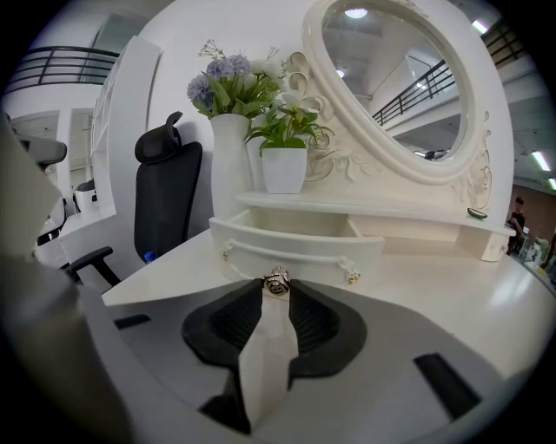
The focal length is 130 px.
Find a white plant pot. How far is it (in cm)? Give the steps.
Pixel: (284, 166)
Edges: (263, 170), (305, 170)
Span in pixels = 305 − 263 = 42 px
Actual span ≈ 6.0 cm
Distance from the camera = focal length × actual span / span in pixels = 130 × 6.0 / 42 = 18.6 cm
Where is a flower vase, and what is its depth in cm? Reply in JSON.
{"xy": [230, 174], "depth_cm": 22.4}
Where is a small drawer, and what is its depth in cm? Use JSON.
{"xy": [321, 247], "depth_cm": 10.5}
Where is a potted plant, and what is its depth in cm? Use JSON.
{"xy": [290, 128], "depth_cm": 16.5}
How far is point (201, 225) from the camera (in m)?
0.501
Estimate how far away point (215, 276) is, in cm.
16.7
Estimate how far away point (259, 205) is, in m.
0.175
